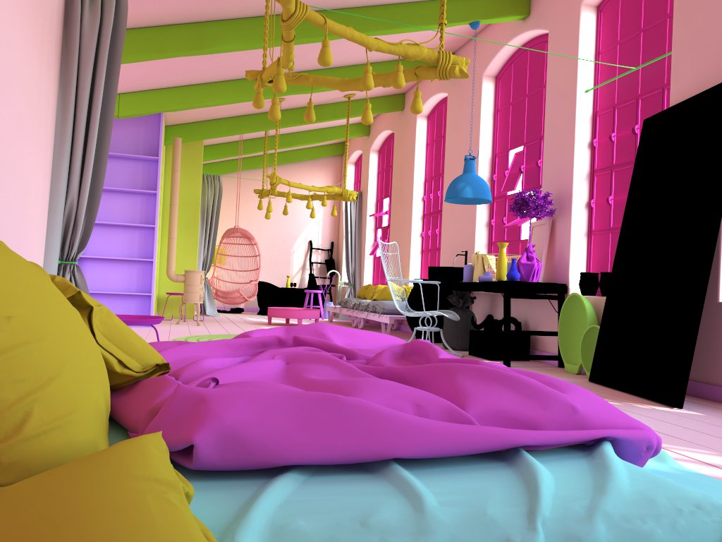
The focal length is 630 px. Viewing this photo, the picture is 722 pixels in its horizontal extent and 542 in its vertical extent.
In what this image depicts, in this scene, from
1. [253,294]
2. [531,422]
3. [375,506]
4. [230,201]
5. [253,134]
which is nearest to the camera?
[375,506]

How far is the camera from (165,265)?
10735 mm

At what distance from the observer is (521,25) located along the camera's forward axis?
7243mm

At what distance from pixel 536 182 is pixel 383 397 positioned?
6004 mm

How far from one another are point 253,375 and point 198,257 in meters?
10.5

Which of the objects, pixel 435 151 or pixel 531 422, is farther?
pixel 435 151

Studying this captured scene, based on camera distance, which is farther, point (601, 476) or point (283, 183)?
point (283, 183)

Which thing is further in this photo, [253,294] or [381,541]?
[253,294]

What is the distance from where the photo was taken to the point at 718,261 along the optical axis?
4.45m

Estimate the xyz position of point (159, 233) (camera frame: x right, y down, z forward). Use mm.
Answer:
(-3189, -712, 9905)

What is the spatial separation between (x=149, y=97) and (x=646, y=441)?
7.37 metres

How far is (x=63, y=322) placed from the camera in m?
1.44

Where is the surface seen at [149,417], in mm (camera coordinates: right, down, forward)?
(-554, 364, 1635)

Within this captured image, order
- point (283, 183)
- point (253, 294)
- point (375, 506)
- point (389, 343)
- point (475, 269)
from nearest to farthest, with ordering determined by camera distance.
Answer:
point (375, 506)
point (389, 343)
point (475, 269)
point (283, 183)
point (253, 294)

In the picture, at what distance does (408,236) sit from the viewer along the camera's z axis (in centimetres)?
1044

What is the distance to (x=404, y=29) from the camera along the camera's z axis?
6668 millimetres

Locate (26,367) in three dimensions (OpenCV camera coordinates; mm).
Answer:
(-661, 176, 1235)

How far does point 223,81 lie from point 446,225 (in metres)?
3.61

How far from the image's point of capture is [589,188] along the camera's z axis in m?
6.20

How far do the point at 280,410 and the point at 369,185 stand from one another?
11.6 m

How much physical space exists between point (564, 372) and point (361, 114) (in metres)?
6.55

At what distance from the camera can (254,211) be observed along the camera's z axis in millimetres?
14405

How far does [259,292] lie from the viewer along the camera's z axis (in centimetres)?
1330
